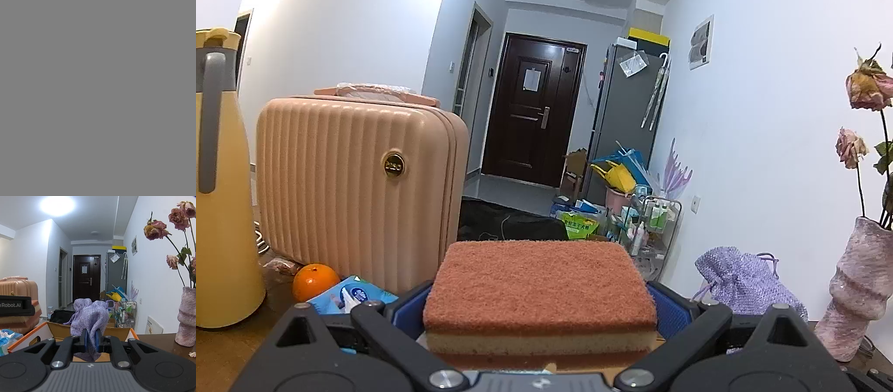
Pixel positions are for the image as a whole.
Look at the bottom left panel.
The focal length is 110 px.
Is the camera more than 0.1 meters away from the lilac knitted drawstring pouch at (89, 316)? Format: JSON
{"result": true}
Is the camera more than 0.6 meters away from the brown wooden table at (165, 342)? Format: JSON
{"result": false}
Is the camera more than 6 meters away from point (48, 241)? Format: JSON
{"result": false}
Is the camera more than 1.8 meters away from point (38, 248)? Format: JSON
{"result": true}
Is the camera more than 10 meters away from point (64, 266)? Format: JSON
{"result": false}
